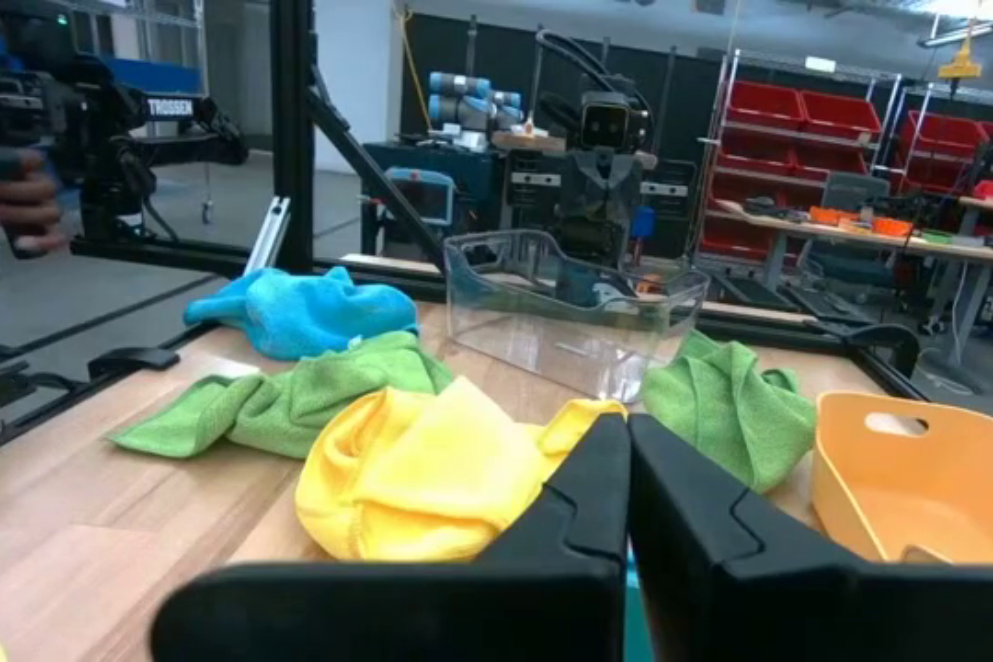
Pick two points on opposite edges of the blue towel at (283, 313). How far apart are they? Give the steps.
True size ≈ 21.6 cm
Edge pixels: (184, 316), (414, 311)
Apparent size = √((414 - 184)² + (316 - 311)²) = 230 px
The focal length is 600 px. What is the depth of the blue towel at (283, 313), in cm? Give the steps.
Distance = focal length × true size / apparent size = 600 × 21.6 / 230 = 56.3 cm
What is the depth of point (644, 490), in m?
0.09
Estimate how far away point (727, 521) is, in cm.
6.6
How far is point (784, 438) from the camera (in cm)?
43.5
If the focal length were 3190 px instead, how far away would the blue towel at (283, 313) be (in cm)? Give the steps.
Distance = focal length × true size / apparent size = 3190 × 21.6 / 230 = 299.6 cm
